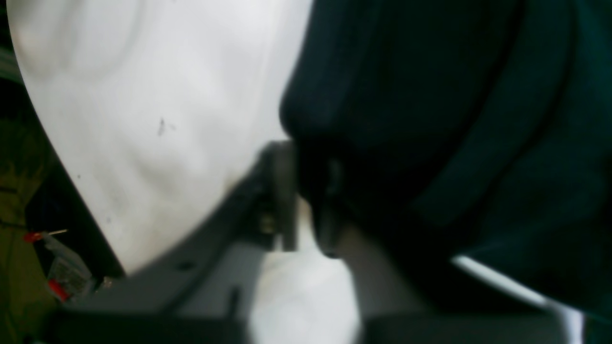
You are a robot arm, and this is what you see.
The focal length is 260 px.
Prompt: I'd like the distance from the camera to the point at x=134, y=117. A rough figure will do.
Response: About 0.21 m.

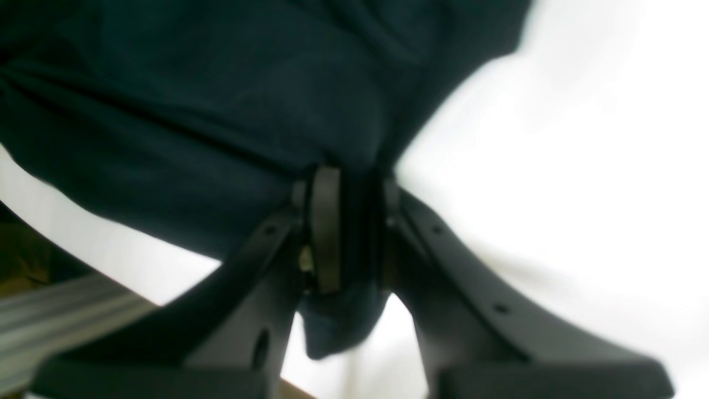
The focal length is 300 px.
Prompt: I'd like the distance from the camera to the point at x=152, y=76. A rough figure will do.
Response: About 0.16 m.

